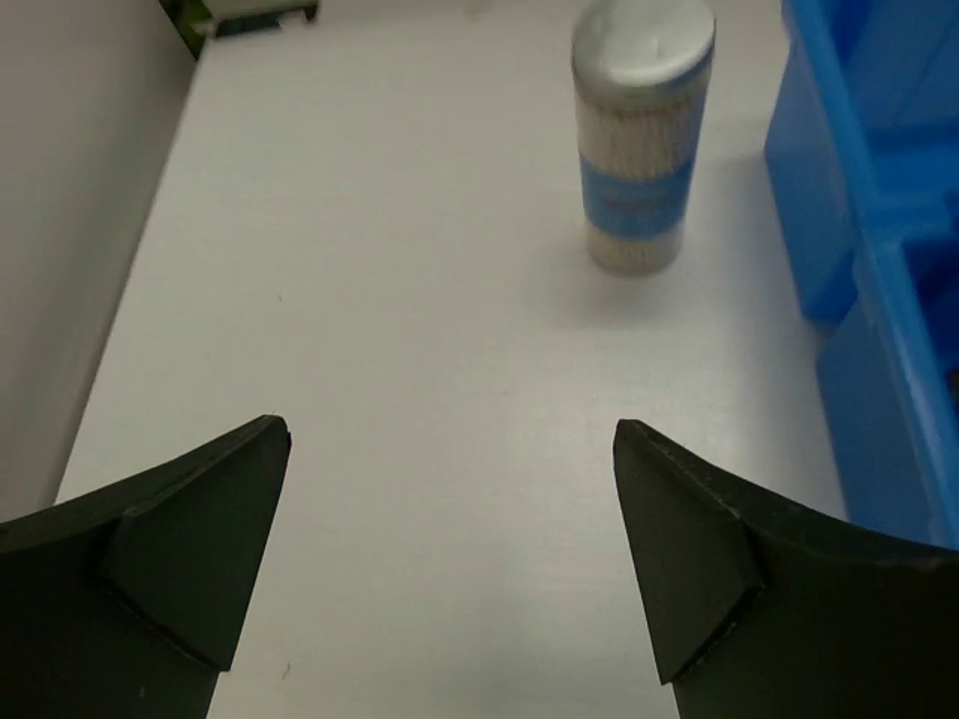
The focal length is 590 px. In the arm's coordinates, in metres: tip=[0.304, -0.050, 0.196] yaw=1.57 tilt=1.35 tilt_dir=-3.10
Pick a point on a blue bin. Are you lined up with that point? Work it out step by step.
Blue bin: at (901, 60)
Spot straight below the gripper: (522, 549)
Error right in the picture ≈ 0.222 m
Error up in the picture ≈ 0.241 m
Picture right, in the arm's axes = (cos(yaw), sin(yaw)) = (cos(1.57), sin(1.57)) = (0.001, 1.000)
Picture up, in the arm's axes = (-sin(yaw), cos(yaw)) = (-1.000, 0.001)
Move = error right · picture right + error up · picture up = 0.222 · (0.001, 1.000) + 0.241 · (-1.000, 0.001) = (-0.241, 0.222) m
Target = tip + move = (0.304, -0.050) + (-0.241, 0.222) = (0.063, 0.172) m
Distance to move = √((-0.241)² + 0.222²) = 0.328 m
Lined up (within 0.02 m)? 0.328 ≥ 0.02, so no
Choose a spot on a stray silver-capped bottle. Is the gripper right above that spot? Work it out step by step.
Stray silver-capped bottle: at (640, 51)
Spot straight below the gripper: (522, 549)
Error right in the picture ≈ 0.070 m
Error up in the picture ≈ 0.170 m
Picture right, in the arm's axes = (cos(yaw), sin(yaw)) = (cos(1.57), sin(1.57)) = (0.001, 1.000)
Picture up, in the arm's axes = (-sin(yaw), cos(yaw)) = (-1.000, 0.001)
Move = error right · picture right + error up · picture up = 0.070 · (0.001, 1.000) + 0.170 · (-1.000, 0.001) = (-0.170, 0.070) m
Target = tip + move = (0.304, -0.050) + (-0.170, 0.070) = (0.134, 0.020) m
Distance to move = √((-0.170)² + 0.070²) = 0.184 m
Lined up (within 0.02 m)? 0.184 ≥ 0.02, so no
